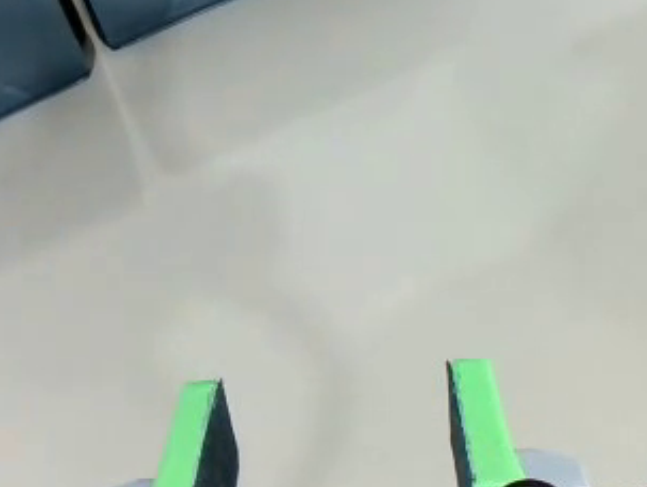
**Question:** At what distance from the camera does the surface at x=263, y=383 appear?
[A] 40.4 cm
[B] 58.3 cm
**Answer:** [A]

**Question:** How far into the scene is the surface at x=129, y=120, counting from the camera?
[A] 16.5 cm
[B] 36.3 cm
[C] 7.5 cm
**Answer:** [B]

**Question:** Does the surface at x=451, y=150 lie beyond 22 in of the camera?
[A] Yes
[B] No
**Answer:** [B]

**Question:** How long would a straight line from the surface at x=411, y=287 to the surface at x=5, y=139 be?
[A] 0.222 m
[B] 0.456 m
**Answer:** [A]

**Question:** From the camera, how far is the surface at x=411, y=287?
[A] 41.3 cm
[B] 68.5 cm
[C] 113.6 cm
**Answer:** [A]

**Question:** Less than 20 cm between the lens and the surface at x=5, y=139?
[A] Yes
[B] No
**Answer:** [B]

